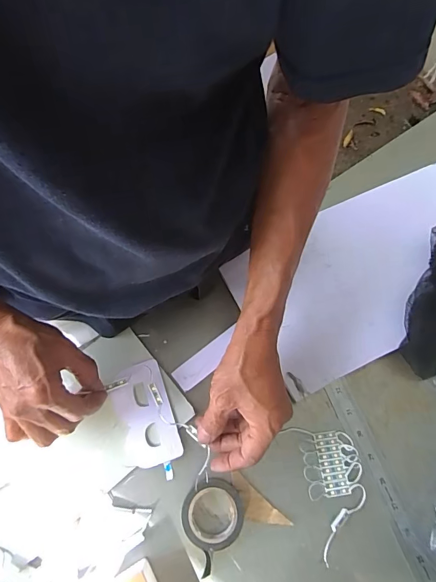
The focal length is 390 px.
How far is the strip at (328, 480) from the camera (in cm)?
40.7
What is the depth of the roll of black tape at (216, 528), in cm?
38.5
